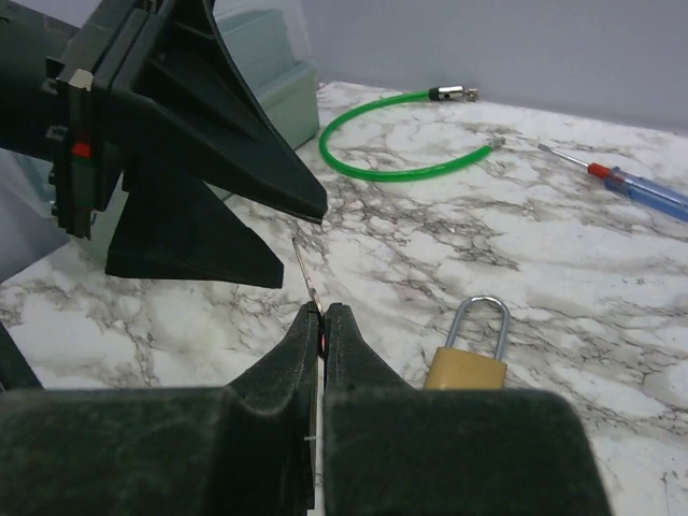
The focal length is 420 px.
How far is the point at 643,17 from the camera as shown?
503 millimetres

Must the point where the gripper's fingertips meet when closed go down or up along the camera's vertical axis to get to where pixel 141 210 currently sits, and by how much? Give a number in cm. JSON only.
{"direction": "up", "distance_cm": 4.3}

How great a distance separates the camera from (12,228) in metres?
0.598

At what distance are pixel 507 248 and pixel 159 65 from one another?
1.251ft

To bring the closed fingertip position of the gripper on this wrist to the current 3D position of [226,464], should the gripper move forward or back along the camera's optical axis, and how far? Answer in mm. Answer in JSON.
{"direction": "back", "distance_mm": 109}

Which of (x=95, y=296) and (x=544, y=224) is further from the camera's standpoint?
(x=95, y=296)

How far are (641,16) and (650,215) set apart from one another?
0.258 metres

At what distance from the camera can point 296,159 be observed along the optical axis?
171 mm

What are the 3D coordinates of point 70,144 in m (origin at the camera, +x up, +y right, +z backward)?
(0.039, -0.093, -0.141)

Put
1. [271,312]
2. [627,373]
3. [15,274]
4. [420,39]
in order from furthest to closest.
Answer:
[420,39] → [15,274] → [271,312] → [627,373]

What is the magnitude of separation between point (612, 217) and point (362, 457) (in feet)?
1.666

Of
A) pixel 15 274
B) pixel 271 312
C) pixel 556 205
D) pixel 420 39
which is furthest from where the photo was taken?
pixel 420 39

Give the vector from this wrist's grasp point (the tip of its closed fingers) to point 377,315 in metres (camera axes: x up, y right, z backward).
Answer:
(-0.033, 0.035, -0.258)

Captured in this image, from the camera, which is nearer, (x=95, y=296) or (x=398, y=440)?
(x=398, y=440)

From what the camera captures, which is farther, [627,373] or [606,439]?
[627,373]

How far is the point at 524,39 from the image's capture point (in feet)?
1.986

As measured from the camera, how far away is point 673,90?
0.528 meters

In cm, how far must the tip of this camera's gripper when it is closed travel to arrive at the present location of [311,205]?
4.3

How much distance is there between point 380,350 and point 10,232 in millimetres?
573

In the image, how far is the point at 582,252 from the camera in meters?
0.420

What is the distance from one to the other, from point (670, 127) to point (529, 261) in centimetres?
32.9

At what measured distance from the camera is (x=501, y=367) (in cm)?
32.9

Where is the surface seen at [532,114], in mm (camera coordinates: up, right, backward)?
(224, 283, -638)

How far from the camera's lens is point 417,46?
2.383ft

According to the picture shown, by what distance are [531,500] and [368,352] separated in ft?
0.238

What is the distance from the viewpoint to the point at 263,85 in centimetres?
58.2

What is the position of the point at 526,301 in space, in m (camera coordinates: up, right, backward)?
(-0.037, 0.165, -0.388)
